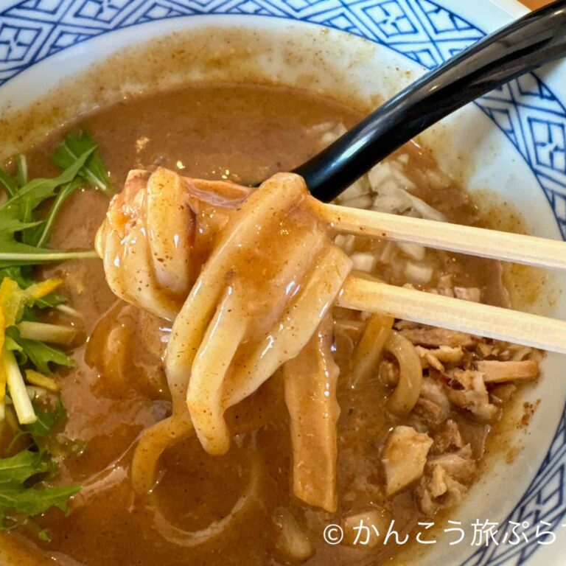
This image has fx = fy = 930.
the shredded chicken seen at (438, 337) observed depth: 24.3 cm
